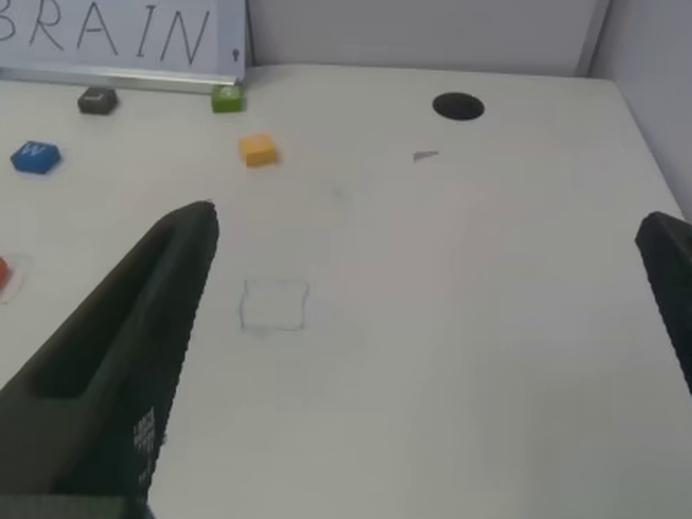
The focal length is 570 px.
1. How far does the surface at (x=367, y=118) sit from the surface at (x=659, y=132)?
31.2 cm
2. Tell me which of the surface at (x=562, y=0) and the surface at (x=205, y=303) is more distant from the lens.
The surface at (x=562, y=0)
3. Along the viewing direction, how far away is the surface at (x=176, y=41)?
64.5 cm
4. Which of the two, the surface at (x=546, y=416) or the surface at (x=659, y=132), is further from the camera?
The surface at (x=659, y=132)
